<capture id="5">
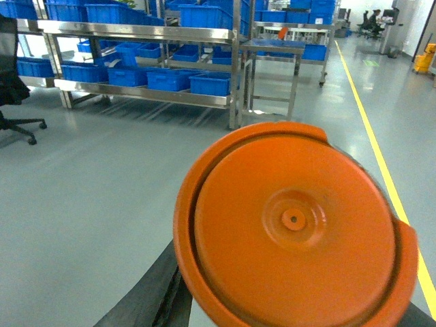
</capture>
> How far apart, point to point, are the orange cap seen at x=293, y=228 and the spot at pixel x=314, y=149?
Roughly 2.1 centimetres
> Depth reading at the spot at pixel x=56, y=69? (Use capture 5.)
Roughly 278.2 centimetres
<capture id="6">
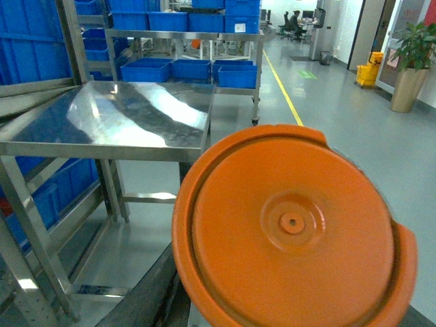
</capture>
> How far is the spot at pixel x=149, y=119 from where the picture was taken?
Roughly 80.7 centimetres
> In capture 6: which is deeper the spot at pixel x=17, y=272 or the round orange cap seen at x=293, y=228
The spot at pixel x=17, y=272
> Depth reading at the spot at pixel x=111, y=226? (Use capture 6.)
Roughly 152.9 centimetres
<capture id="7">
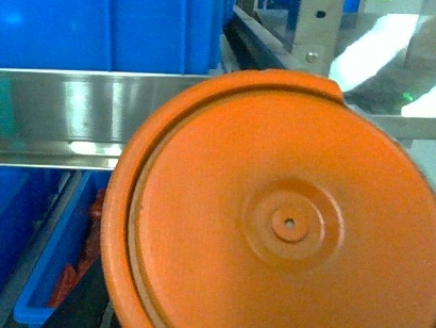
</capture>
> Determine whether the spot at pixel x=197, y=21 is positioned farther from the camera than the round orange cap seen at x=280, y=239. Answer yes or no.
Yes
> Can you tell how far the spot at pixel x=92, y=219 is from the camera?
Roughly 99.6 centimetres
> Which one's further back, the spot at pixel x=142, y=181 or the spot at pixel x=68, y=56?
The spot at pixel x=68, y=56
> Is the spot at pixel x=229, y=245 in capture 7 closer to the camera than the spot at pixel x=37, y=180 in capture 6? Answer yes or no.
Yes
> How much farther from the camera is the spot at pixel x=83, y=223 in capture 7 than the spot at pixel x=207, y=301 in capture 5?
86.9 centimetres
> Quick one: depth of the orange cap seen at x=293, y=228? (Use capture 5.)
Roughly 7.2 centimetres
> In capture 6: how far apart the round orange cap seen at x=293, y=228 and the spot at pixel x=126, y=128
Roughly 74.1 centimetres
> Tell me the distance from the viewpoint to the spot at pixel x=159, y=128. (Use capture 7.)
Roughly 6.6 centimetres
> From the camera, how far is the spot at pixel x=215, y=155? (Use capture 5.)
Roughly 6.9 centimetres
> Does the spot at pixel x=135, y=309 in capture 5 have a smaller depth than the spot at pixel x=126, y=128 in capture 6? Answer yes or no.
Yes
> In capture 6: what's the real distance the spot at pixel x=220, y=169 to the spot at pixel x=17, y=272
Roughly 99.3 centimetres
